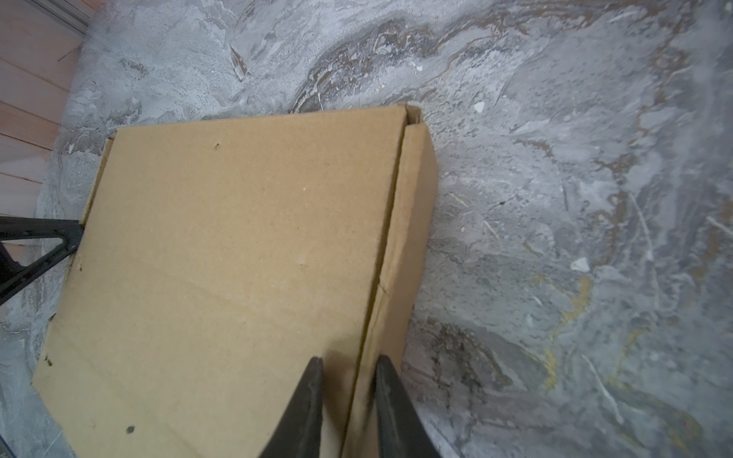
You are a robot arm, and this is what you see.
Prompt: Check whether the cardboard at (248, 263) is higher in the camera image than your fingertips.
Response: Yes.

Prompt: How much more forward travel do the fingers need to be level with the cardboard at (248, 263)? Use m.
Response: Roughly 0.041 meters.

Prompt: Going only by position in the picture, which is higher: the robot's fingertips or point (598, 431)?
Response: The robot's fingertips are higher in the picture.

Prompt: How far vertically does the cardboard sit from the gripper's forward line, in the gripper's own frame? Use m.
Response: Offset is 0.016 meters up.

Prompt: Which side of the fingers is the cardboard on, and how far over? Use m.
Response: Around 0.046 meters left.

